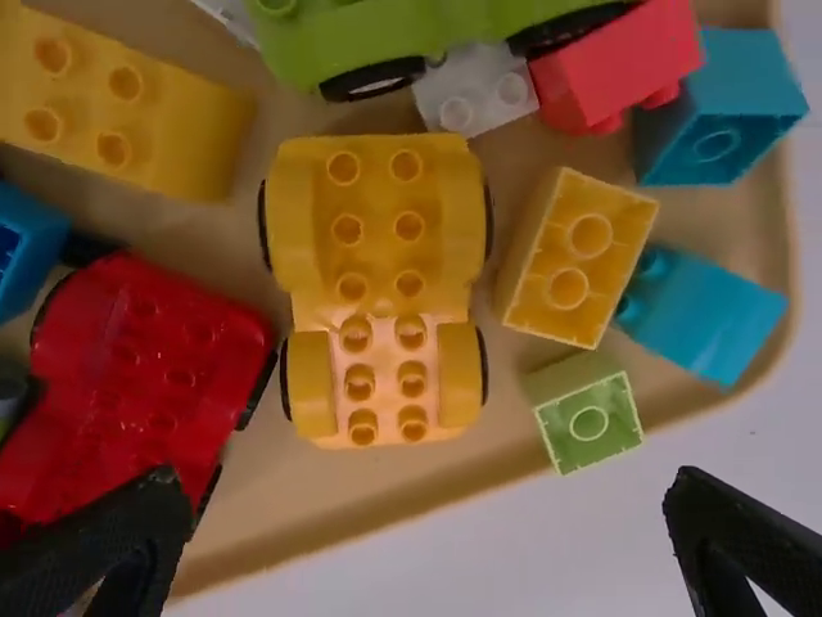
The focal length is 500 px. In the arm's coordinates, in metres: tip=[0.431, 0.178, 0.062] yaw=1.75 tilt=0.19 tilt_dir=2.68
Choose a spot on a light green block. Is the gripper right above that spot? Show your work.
Light green block: at (581, 397)
Spot straight below the gripper: (402, 370)
Gap right in the image ≈ 0.060 m
Gap up in the image ≈ -0.016 m
Image right, in the arm's axes = (cos(yaw), sin(yaw)) = (cos(1.75), sin(1.75)) = (-0.178, 0.984)
Image up, in the arm's axes = (-sin(yaw), cos(yaw)) = (-0.984, -0.178)
Move = gap right * image right + gap up * image up = 0.060 * (-0.178, 0.984) + (-0.016) * (-0.984, -0.178) = (0.005, 0.062) m
Goal = tip + move = (0.431, 0.178) + (0.005, 0.062) = (0.436, 0.240) m
Distance to move = sqrt(0.005^2 + 0.062^2) = 0.062 m
Lined up (within 0.02 m)? 0.062 >= 0.02, so no
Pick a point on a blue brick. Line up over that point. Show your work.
Blue brick: at (740, 103)
Spot straight below the gripper: (402, 370)
Gap right in the image ≈ 0.089 m
Gap up in the image ≈ 0.073 m
Image right, in the arm's axes = (cos(yaw), sin(yaw)) = (cos(1.75), sin(1.75)) = (-0.178, 0.984)
Image up, in the arm's axes = (-sin(yaw), cos(yaw)) = (-0.984, -0.178)
Move = gap right * image right + gap up * image up = 0.089 * (-0.178, 0.984) + 0.073 * (-0.984, -0.178) = (-0.088, 0.075) m
Goal = tip + move = (0.431, 0.178) + (-0.088, 0.075) = (0.343, 0.253) m
Distance to move = sqrt((-0.088)^2 + 0.075^2) = 0.116 m
Lined up to begin with (within 0.02 m)? 0.116 >= 0.02, so no
